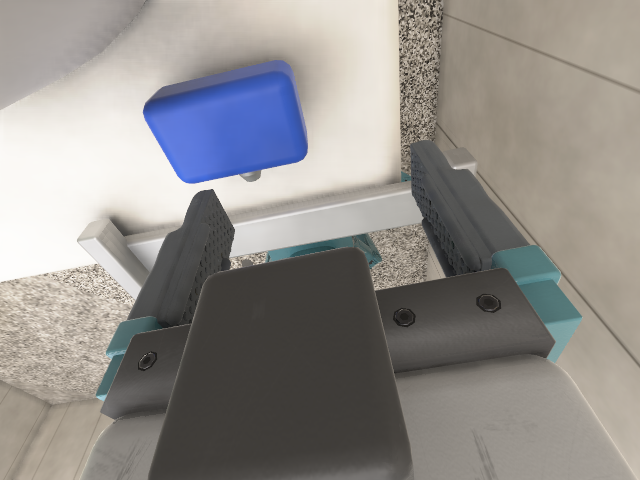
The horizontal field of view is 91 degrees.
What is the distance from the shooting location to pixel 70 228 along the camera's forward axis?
266 millimetres

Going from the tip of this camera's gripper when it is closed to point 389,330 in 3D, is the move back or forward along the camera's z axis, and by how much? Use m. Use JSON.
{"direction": "back", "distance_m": 0.090}

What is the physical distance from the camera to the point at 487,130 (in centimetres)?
70.9

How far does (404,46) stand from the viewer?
0.87 m

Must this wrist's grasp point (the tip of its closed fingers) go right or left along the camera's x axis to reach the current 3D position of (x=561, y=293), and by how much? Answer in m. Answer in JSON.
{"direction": "right", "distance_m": 0.060}

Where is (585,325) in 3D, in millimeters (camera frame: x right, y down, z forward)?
(435, 140, 511)

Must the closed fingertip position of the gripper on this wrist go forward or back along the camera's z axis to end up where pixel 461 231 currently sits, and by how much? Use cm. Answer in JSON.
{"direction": "back", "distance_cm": 6.0}

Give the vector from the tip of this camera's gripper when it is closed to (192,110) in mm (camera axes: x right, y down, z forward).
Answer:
(-61, -40, -1)

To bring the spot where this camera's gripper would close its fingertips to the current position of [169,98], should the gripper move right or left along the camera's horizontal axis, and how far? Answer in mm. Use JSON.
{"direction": "left", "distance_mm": 72}

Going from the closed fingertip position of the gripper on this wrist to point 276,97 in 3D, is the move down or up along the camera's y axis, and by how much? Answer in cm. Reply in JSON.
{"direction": "up", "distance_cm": 4.5}

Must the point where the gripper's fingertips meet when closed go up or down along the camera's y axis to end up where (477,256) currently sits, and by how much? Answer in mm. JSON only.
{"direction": "down", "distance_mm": 29}

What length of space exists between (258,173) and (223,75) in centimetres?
5.6

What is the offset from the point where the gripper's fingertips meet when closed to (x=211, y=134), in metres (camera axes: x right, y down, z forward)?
(-0.055, -0.031, 0.008)

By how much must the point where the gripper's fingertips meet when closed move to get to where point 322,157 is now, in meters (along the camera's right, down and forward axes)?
(0.004, -0.037, 0.079)

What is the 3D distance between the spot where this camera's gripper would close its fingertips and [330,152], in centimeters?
8.7

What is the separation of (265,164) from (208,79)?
52 millimetres

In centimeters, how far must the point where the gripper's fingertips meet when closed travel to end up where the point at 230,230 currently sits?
4.9

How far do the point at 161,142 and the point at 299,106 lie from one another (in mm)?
76

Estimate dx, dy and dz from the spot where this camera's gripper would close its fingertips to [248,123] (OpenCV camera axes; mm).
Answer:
(-34, -36, 5)

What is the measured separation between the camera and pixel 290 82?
0.15 m
